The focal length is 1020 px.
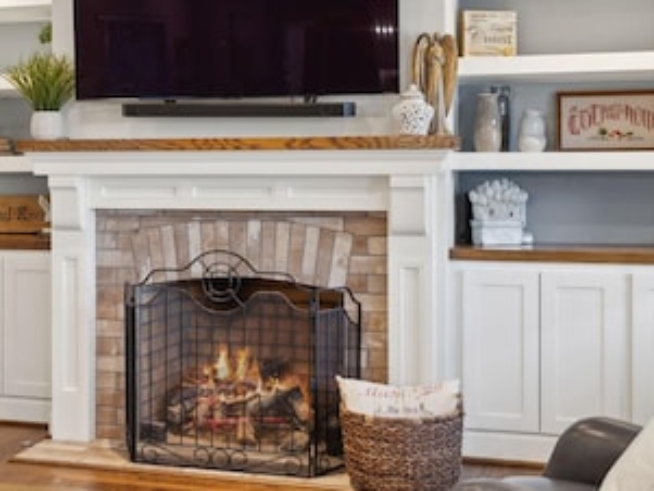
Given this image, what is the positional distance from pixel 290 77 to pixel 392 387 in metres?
1.27

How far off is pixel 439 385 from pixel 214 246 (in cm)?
109

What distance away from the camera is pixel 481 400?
4210 millimetres

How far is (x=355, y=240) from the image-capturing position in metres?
4.10

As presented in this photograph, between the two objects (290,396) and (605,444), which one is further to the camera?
(290,396)

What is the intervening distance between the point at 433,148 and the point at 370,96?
40 cm

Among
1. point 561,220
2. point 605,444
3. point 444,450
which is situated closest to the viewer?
point 605,444

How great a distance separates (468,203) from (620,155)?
2.49 ft

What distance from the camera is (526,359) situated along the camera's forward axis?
13.6ft

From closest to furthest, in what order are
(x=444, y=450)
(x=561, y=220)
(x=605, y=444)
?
(x=605, y=444), (x=444, y=450), (x=561, y=220)

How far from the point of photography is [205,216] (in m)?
4.22

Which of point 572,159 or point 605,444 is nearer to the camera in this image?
point 605,444

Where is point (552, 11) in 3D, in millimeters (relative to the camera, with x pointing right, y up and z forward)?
(987, 1028, 4537)

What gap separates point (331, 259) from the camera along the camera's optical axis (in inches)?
162

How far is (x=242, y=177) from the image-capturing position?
161 inches

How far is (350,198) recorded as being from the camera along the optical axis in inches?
159

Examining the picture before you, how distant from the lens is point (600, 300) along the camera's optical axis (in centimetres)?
409

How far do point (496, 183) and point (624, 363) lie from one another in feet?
2.86

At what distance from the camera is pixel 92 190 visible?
14.0 feet

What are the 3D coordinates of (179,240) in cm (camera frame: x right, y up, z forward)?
(-62, 2, 425)

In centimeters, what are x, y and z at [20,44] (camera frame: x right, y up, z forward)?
(-156, 102, 503)

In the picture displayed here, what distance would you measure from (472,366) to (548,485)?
1.77 metres
